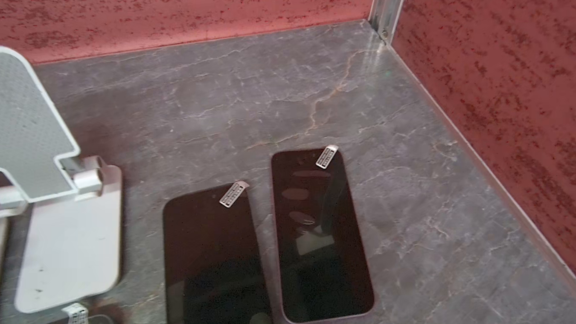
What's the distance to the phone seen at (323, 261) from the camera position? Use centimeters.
22.8 centimeters
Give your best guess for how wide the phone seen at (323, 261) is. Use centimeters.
6.8 centimeters
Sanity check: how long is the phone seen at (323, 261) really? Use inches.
5.6 inches
